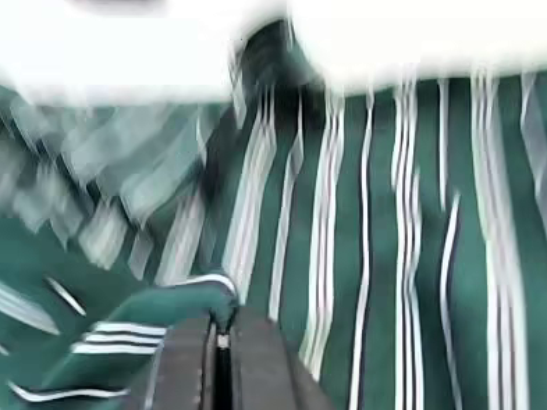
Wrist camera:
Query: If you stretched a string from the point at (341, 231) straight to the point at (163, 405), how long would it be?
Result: Around 0.15m.
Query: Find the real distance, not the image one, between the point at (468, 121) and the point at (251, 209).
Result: Around 0.12m.
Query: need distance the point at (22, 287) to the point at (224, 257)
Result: Around 0.09m.
